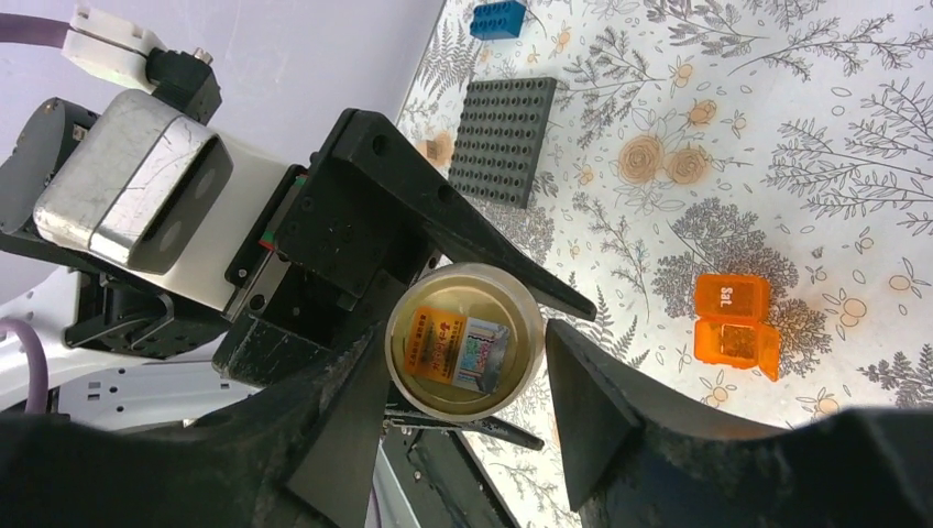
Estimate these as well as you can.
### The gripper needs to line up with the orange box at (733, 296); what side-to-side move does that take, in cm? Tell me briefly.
17cm to the right, roughly.

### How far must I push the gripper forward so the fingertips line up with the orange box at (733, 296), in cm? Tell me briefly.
10cm from the fingertips.

